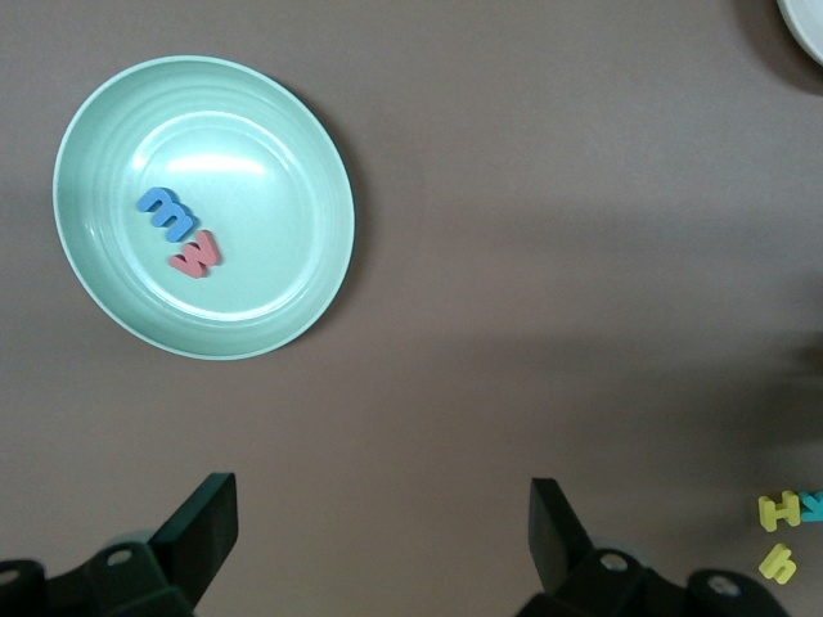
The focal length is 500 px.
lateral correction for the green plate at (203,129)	Left
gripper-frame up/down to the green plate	6.8 in up
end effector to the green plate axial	7.3 in
